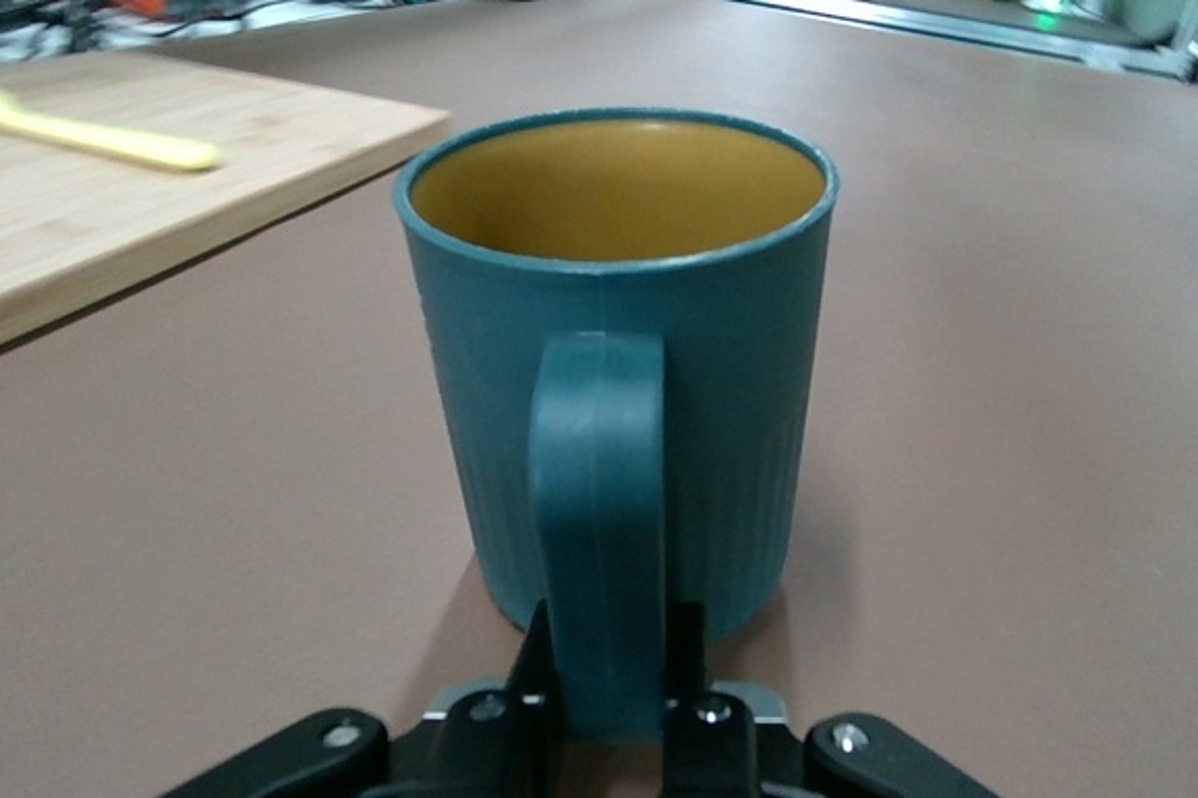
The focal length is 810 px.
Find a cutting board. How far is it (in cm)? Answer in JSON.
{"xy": [94, 226], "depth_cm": 28.3}
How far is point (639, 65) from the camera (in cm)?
77.3
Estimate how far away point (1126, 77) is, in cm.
119.0
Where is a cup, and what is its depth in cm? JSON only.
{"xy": [651, 500], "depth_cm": 10.8}
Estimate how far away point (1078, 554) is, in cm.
21.5
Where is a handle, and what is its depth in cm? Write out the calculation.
Location: (595, 413)
Opposite edges: (540, 537), (662, 536)
Span in the image = √((662 - 540)² + (537 - 536)²) = 122 px
Actual span ≈ 1.7 cm
Depth = focal length × actual span / span in the image = 810 × 1.7 / 122 = 11.3 cm
